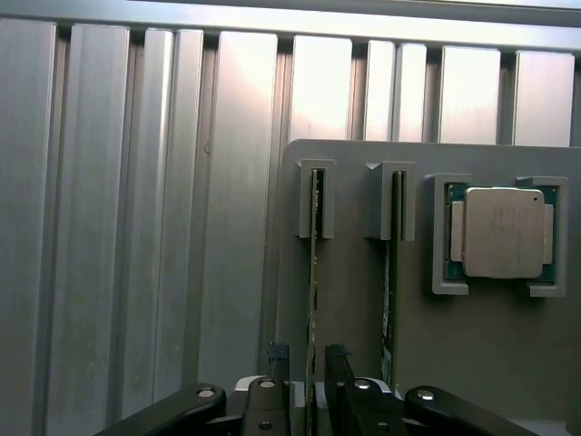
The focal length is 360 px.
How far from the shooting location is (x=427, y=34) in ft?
0.62

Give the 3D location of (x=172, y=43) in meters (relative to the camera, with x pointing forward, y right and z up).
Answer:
(0.190, -0.063, 0.096)

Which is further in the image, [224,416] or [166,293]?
[166,293]

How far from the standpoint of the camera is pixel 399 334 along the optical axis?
7.09 inches

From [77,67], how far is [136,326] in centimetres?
14.1

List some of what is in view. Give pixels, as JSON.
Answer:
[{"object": "ram", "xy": [313, 258]}]

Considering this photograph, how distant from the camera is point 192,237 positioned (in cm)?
18.8

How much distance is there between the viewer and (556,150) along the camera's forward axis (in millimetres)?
183

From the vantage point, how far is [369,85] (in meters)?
0.19

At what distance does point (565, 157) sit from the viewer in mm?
183

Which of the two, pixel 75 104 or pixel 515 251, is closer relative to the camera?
pixel 515 251

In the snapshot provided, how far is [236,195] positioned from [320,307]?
0.07 metres

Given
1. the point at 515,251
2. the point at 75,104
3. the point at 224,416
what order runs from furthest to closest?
the point at 75,104
the point at 515,251
the point at 224,416

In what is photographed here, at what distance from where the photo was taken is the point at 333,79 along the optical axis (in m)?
0.19

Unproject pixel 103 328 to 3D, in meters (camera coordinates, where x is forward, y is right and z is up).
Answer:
(0.187, -0.099, -0.056)

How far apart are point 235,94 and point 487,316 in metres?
0.17

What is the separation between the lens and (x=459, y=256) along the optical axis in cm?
16.9

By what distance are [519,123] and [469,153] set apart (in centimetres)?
3.6
